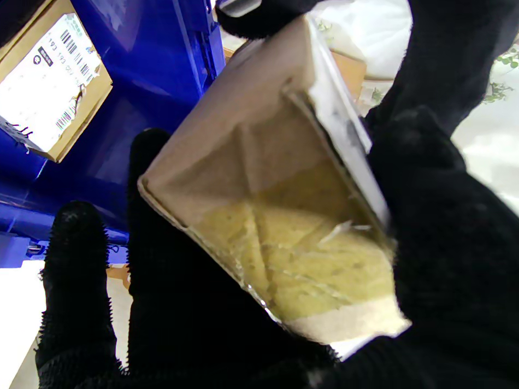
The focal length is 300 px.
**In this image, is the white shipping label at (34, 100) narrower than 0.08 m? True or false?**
True.

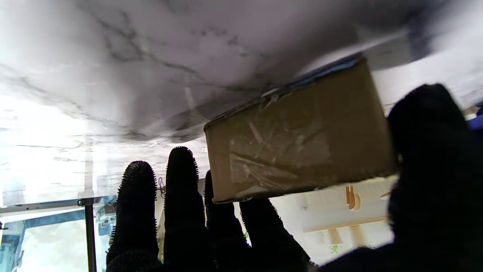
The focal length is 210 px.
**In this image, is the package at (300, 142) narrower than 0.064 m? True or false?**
True.

